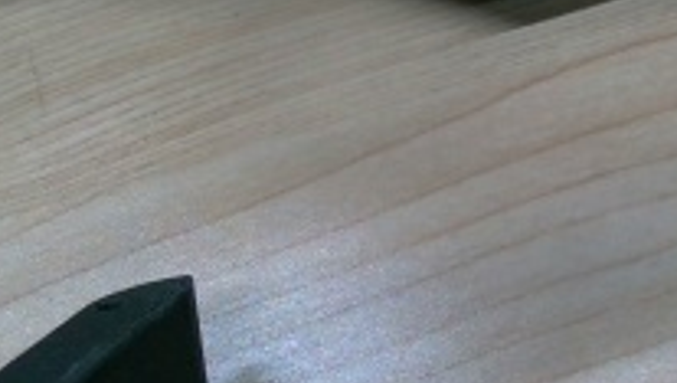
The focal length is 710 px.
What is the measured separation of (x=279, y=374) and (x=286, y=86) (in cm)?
7.1

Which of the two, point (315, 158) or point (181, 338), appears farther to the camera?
point (315, 158)

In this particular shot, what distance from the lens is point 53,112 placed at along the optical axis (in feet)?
0.58

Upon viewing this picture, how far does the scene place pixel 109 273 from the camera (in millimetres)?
150

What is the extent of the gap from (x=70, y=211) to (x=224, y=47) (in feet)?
0.17

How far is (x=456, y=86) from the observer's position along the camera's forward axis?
16.2 centimetres

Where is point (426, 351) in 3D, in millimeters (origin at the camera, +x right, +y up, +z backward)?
(16, -29, -127)

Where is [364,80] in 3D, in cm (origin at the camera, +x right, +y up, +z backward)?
(0.7, 2.5, -16.8)

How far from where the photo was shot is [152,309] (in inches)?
3.52

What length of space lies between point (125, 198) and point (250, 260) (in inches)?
1.28

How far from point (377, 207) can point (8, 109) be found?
0.09 metres

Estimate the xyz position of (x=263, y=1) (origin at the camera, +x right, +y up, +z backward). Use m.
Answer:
(-0.018, 0.047, -0.189)

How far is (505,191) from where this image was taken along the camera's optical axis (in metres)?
0.14

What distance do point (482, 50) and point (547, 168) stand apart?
3.7cm

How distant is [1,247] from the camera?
6.18 inches

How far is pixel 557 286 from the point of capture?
130mm

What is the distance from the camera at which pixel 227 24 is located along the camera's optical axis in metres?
0.19

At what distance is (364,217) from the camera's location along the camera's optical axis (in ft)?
0.48

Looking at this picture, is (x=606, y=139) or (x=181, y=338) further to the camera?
(x=606, y=139)

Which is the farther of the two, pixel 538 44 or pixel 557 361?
pixel 538 44

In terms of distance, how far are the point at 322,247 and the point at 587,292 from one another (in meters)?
0.05
